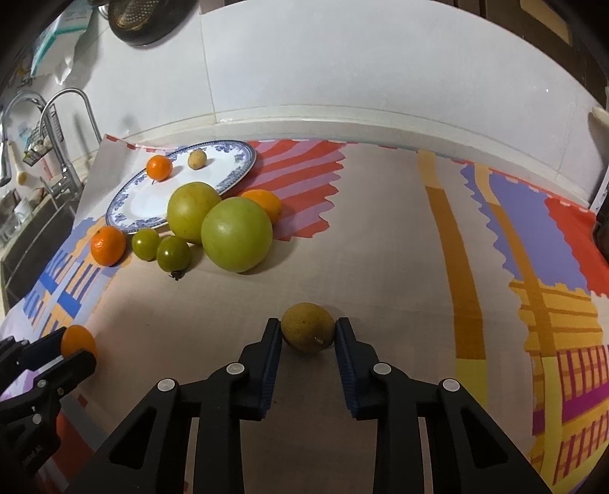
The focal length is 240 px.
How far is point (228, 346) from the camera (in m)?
0.13
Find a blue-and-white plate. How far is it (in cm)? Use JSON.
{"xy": [138, 206], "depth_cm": 23.7}
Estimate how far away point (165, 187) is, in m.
0.26
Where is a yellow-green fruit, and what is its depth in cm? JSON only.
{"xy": [307, 326], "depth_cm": 10.6}
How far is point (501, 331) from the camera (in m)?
0.12
